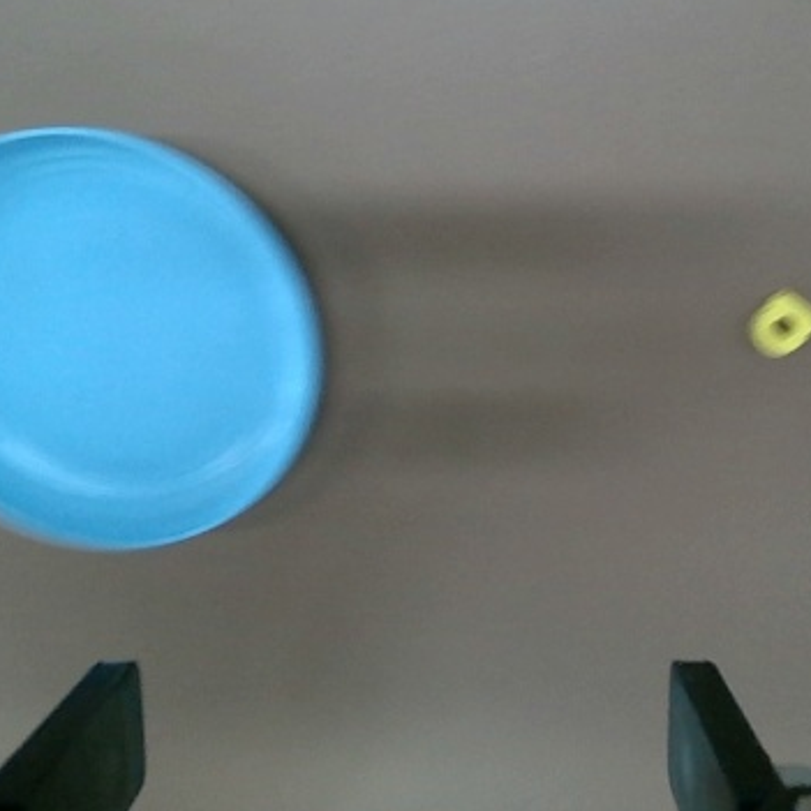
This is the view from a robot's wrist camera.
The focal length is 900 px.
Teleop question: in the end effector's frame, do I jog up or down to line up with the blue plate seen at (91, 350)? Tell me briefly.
Shift up.

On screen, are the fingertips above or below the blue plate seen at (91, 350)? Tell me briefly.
In the image, the fingertips are below the blue plate seen at (91, 350).

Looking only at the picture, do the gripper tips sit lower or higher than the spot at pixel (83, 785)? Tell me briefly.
The gripper tips are higher in the picture.

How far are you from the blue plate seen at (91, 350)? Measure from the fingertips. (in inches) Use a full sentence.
The gap between the jaw tips and the blue plate seen at (91, 350) is about 12.1 in.

